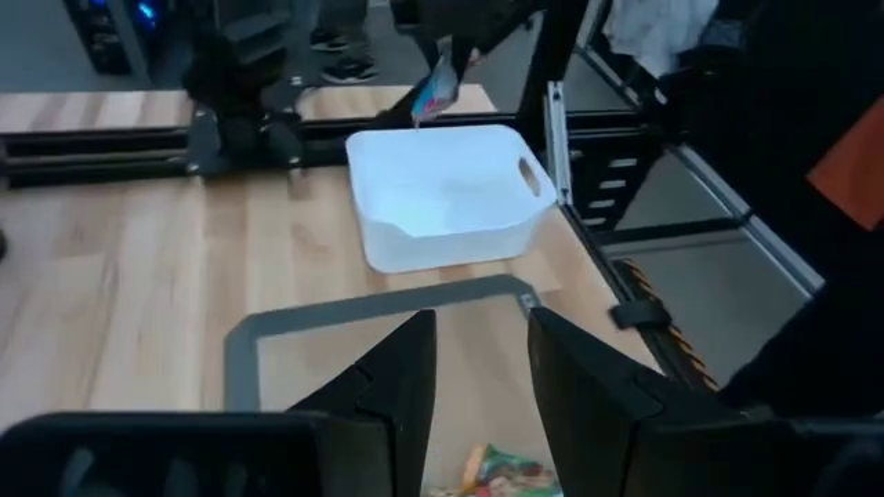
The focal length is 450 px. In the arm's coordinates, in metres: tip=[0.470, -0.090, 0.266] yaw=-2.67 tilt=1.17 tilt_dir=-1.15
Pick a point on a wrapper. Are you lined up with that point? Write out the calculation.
Wrapper: pixel (500, 467)
Where the gripper would land if it went straight down: below the picture
Error right in the picture ≈ 0.059 m
Error up in the picture ≈ 0.063 m
Picture right, in the arm's axes = (cos(yaw), sin(yaw)) = (cos(-2.67), sin(-2.67)) = (-0.891, -0.454)
Picture up, in the arm's axes = (-sin(yaw), cos(yaw)) = (0.454, -0.891)
Move = error right × picture right + error up × picture up = 0.059 × (-0.891, -0.454) + 0.063 × (0.454, -0.891) = (-0.024, -0.083) m
Goal = tip + move = (0.470, -0.090) + (-0.024, -0.083) = (0.446, -0.173) m
Distance to move = √((-0.024)² + (-0.083)²) = 0.086 m
Lined up (within 0.02 m)? 0.086 ≥ 0.02, so no
